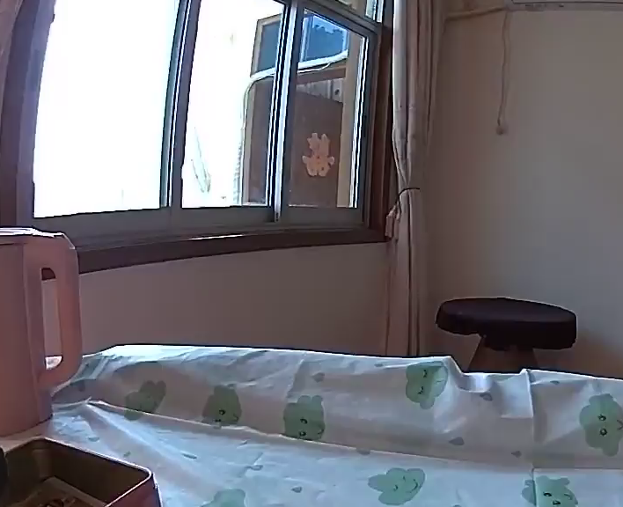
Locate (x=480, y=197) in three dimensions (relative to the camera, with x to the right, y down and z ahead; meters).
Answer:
(0.817, -0.295, 2.597)

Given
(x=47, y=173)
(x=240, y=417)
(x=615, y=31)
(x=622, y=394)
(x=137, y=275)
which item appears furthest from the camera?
(x=615, y=31)

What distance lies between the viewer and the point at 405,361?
53.8 centimetres

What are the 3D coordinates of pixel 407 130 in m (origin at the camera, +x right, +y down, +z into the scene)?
(0.415, -0.574, 2.435)

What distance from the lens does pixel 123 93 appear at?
1.551 meters

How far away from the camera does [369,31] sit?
2.447 m

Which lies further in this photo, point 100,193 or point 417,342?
point 417,342

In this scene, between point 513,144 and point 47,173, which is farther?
point 513,144

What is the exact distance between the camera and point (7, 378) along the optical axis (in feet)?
1.716

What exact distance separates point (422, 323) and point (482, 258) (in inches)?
17.55

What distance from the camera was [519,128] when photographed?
2.479m

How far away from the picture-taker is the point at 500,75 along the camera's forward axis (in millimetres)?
2539

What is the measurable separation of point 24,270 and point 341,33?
2194 mm

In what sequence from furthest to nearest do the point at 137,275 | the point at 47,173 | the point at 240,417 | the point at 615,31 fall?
the point at 615,31 → the point at 137,275 → the point at 47,173 → the point at 240,417

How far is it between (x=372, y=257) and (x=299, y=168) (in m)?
0.560

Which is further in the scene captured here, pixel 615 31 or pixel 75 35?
pixel 615 31

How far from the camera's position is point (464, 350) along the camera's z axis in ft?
8.036

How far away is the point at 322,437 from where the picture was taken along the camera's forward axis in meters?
0.494

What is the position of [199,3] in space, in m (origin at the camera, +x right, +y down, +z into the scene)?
(-0.419, -0.852, 1.676)

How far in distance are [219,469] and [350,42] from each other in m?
2.385

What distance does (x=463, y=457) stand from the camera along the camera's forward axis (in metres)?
0.438

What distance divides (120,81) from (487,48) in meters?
1.848

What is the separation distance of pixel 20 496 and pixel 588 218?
246.7cm
